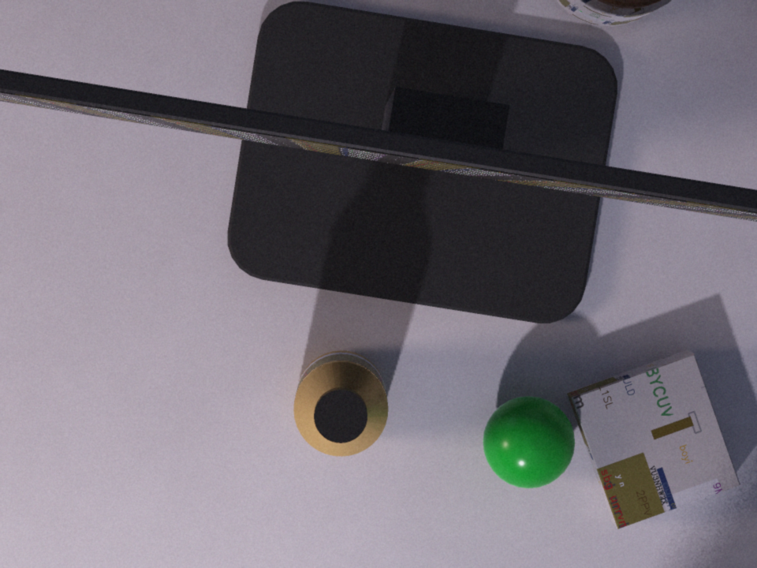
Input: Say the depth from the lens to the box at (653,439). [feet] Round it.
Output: 4
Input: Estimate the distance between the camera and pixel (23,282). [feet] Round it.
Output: 4
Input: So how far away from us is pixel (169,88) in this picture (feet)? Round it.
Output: 4
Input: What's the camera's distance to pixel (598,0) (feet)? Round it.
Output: 4
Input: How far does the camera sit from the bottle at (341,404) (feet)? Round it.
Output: 4
